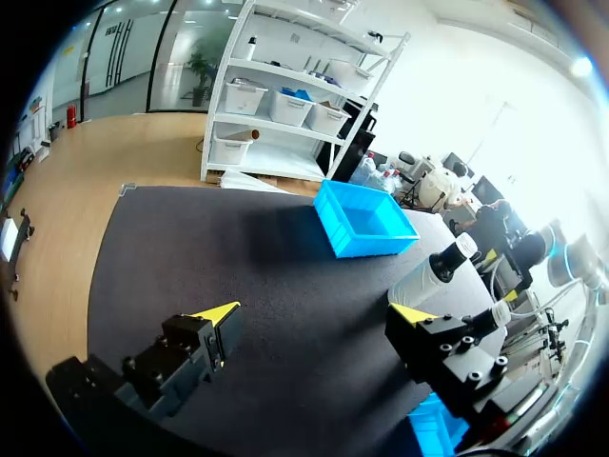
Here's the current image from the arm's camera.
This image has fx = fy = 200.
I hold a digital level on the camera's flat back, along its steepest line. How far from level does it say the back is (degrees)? 48 degrees
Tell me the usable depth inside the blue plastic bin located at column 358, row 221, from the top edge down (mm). 66 mm
